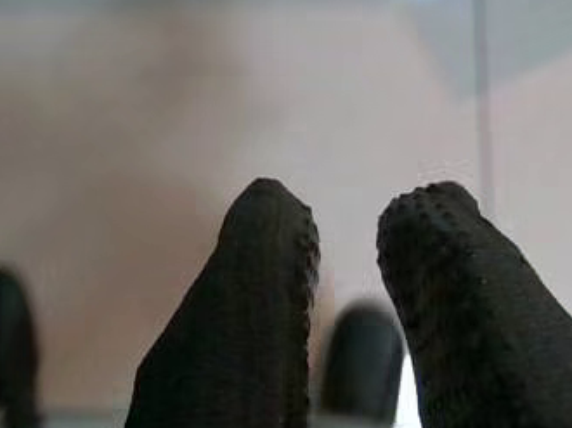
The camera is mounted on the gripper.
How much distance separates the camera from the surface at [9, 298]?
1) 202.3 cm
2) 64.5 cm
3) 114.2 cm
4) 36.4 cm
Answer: 2) 64.5 cm
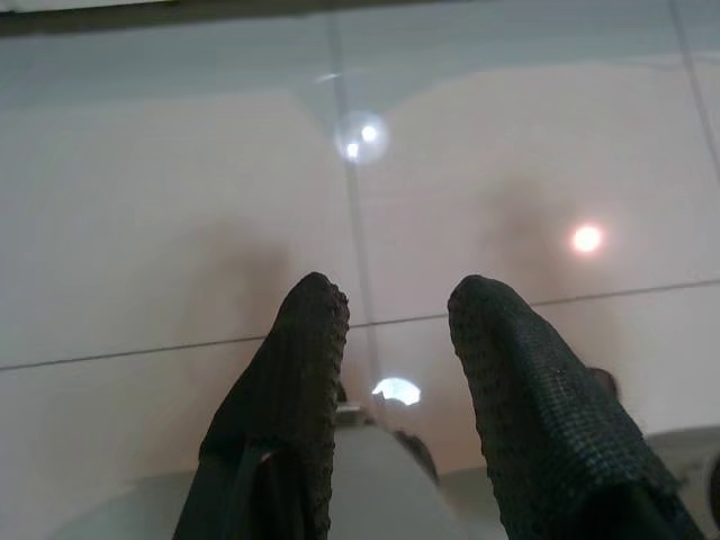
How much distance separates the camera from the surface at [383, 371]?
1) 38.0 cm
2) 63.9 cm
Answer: 2) 63.9 cm
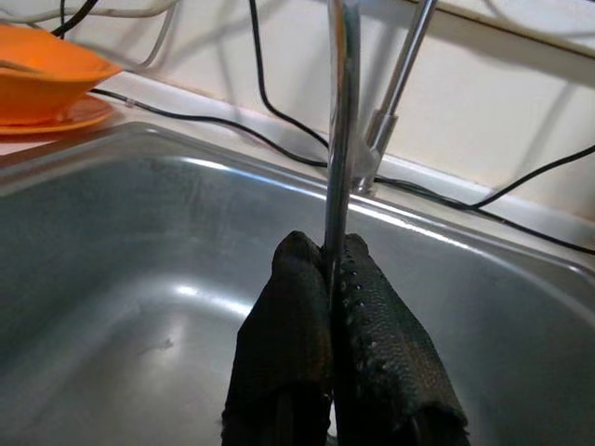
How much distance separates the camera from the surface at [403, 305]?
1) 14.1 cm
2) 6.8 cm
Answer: 2) 6.8 cm
